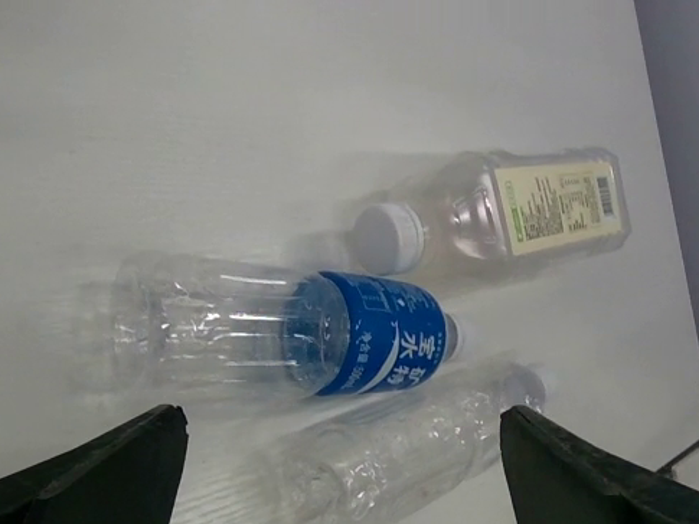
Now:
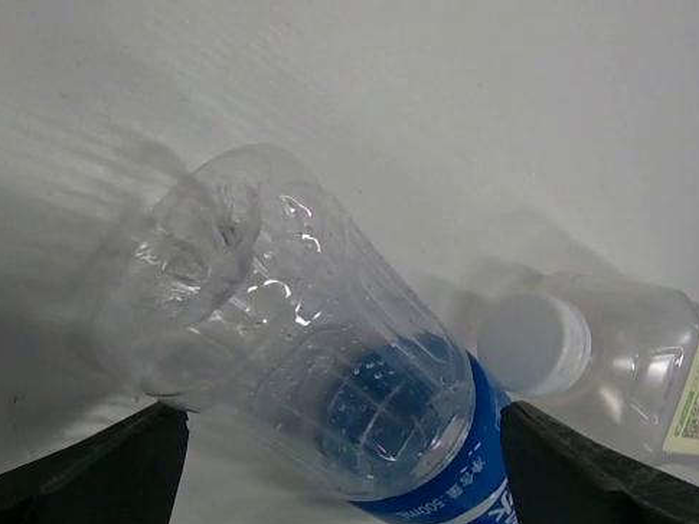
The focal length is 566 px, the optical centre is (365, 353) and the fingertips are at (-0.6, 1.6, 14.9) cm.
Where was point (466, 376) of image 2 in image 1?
[330, 292]
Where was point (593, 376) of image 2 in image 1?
[442, 235]
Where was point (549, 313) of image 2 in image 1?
[382, 214]
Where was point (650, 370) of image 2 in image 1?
[479, 210]
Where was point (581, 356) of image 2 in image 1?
[414, 230]
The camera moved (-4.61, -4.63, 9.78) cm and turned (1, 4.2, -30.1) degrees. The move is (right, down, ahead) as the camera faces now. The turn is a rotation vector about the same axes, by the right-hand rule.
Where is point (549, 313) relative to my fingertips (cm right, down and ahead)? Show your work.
In image 1: (382, 214)
Lens distortion: small
Without the rotation = (382, 214) rotated by (-1, -4.2, 30.1) degrees = (407, 241)
Parallax in x = 407 - 549 = -142 px
Pixels from centre = 407 - 365 = 42 px
Depth = (focal length × move right - pixels from centre × move ahead) / parallax = (566 × (-4.61) - 42 × 9.78) / (-142) = (-2609.26 - 410.76) / (-142) = -3020.02 / (-142) = 21.3 cm
Right of the camera = (x - centre x) × depth / focal length = (549 - 365) × 21.3 / 566 = 6.9 cm
Down from the camera = (y - centre y) × depth / focal length = (313 - 353) × 21.3 / 566 = -1.5 cm
From the fingertips = (right, down, depth) - fingertips = (6.9, -1.5, 21.3) - (-0.6, 1.6, 14.9) = (7.5, -3.1, 6.4) cm
Is that point where the fingertips would close? no
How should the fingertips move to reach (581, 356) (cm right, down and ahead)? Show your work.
In image 1: (414, 230)
Lens distortion: small
Without the rotation = (414, 230) rotated by (-1, -4.2, 30.1) degrees = (426, 271)
Parallax in x = 426 - 581 = -155 px
Pixels from centre = 426 - 365 = 61 px
Depth = (focal length × move right - pixels from centre × move ahead) / parallax = (566 × (-4.61) - 61 × 9.78) / (-155) = (-2609.26 - 596.58) / (-155) = -3205.84 / (-155) = 20.7 cm
Right of the camera = (x - centre x) × depth / focal length = (581 - 365) × 20.7 / 566 = 7.9 cm
Down from the camera = (y - centre y) × depth / focal length = (356 - 353) × 20.7 / 566 = 0.1 cm
From the fingertips = (right, down, depth) - fingertips = (7.9, 0.1, 20.7) - (-0.6, 1.6, 14.9) = (8.5, -1.5, 5.8) cm
Is that point where the fingertips would close? no
